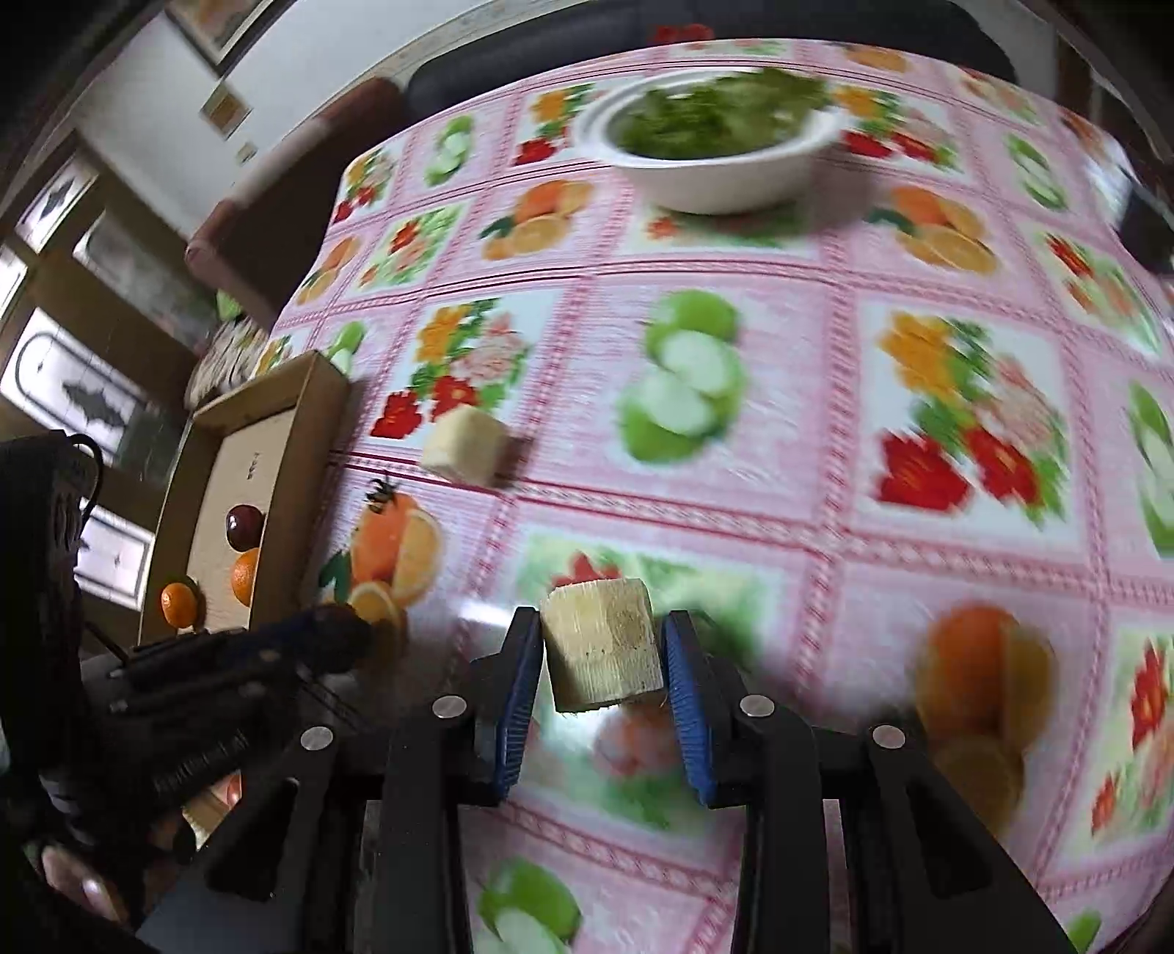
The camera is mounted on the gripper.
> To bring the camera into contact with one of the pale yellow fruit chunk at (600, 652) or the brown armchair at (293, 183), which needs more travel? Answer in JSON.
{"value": "the brown armchair"}
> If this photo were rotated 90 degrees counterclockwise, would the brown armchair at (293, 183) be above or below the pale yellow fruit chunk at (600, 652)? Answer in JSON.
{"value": "below"}
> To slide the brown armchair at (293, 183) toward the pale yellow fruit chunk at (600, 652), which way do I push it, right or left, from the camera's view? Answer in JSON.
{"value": "right"}
